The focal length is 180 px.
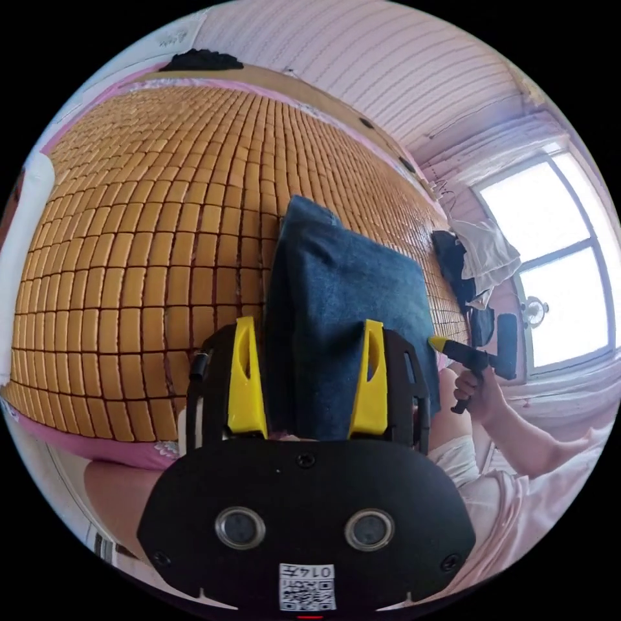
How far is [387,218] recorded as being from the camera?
451 millimetres

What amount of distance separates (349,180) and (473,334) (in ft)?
2.85

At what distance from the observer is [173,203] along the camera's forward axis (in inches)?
6.10

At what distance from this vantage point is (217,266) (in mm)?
178

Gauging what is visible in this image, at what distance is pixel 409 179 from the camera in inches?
31.92

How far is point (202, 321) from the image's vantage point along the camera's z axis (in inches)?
6.30

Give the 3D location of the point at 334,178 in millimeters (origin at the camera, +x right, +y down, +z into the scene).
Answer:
(49, -329, 357)

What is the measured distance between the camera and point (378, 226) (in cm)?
40.4

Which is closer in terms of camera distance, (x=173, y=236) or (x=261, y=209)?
(x=173, y=236)

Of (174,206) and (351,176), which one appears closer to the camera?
(174,206)

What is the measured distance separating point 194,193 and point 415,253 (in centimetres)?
56.9

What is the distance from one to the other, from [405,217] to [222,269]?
0.63 m

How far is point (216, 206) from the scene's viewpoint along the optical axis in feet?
0.62

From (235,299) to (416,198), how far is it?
39.64 inches

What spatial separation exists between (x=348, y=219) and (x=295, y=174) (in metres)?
0.14

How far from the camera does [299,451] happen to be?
0.157 ft

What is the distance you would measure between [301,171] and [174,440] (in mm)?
459

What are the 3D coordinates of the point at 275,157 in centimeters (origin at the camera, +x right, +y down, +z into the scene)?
(-7.5, -30.7, 26.6)

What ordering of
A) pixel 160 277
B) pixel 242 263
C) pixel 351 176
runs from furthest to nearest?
pixel 351 176 > pixel 242 263 > pixel 160 277

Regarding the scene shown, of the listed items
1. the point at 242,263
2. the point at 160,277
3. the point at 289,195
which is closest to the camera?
the point at 160,277

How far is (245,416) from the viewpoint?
0.06 metres

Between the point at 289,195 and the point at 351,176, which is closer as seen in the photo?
the point at 289,195

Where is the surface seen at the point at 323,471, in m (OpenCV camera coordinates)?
(0.003, 0.046, 0.043)
